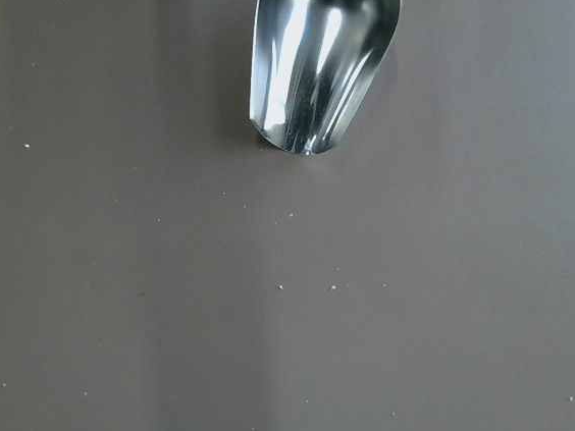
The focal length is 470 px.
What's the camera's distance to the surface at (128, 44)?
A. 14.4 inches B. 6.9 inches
A

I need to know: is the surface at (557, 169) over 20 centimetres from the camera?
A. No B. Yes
B

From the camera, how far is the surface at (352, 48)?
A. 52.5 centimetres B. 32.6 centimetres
B

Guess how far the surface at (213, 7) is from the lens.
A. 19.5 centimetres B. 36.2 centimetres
B

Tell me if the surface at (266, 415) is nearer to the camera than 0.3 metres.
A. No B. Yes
A

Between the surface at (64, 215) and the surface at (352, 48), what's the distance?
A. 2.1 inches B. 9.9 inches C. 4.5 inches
B

